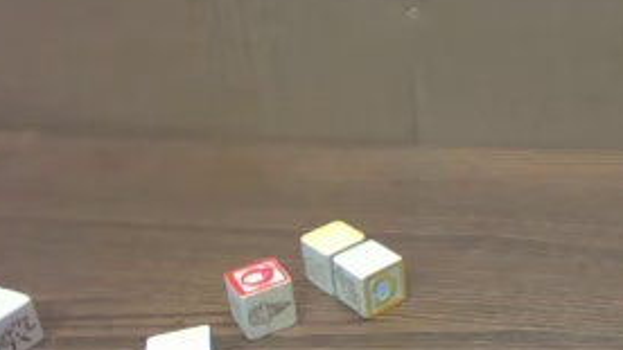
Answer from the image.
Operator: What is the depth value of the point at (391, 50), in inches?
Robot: 24 in
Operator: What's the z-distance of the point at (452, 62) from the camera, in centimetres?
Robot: 60 cm
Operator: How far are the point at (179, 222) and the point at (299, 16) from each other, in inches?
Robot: 8 in
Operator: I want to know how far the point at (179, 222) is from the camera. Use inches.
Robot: 23 in
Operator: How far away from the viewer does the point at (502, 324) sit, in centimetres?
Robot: 40 cm
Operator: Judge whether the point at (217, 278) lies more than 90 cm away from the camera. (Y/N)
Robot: N
